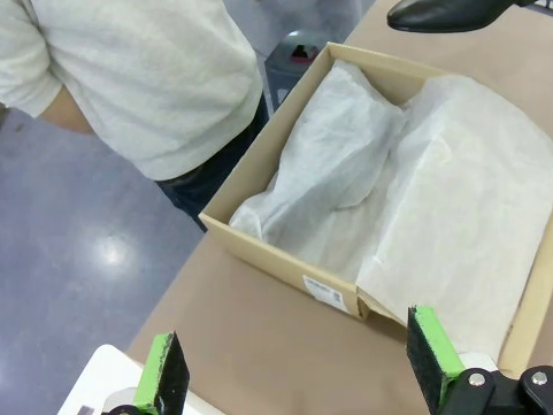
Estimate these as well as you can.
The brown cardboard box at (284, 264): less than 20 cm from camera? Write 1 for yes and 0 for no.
0
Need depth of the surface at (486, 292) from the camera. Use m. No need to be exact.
0.44 m.
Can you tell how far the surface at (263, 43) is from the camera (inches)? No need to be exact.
88 in.
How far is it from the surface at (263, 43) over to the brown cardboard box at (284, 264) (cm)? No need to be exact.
203 cm.
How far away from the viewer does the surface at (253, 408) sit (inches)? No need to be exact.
19 in.
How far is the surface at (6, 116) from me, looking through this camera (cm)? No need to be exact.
277 cm.
